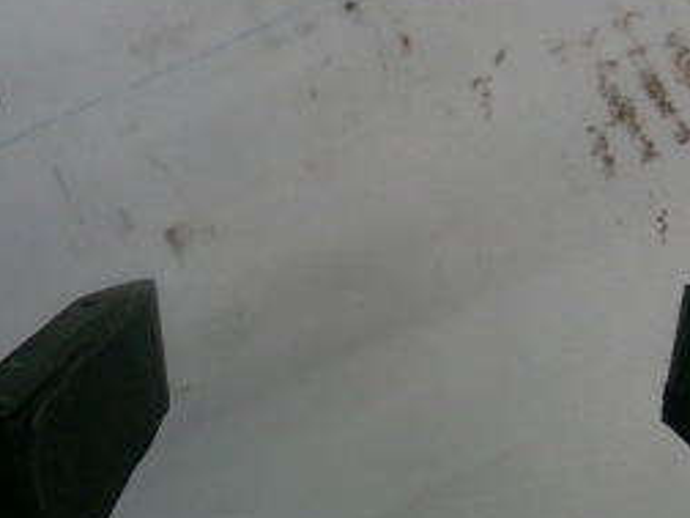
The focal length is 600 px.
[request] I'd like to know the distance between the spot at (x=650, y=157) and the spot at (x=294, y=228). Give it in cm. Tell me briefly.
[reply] Around 10.0 centimeters.
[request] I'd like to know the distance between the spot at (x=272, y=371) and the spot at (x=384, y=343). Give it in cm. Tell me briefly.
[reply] Around 3.1 centimeters.
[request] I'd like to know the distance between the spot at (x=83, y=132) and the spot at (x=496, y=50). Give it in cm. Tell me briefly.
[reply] Around 11.2 centimeters.
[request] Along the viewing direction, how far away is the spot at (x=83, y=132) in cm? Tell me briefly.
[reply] Around 15.6 centimeters.
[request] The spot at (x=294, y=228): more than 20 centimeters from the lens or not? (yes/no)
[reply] No.
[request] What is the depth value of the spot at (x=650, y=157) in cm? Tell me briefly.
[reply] It's roughly 16.4 centimeters from the lens.
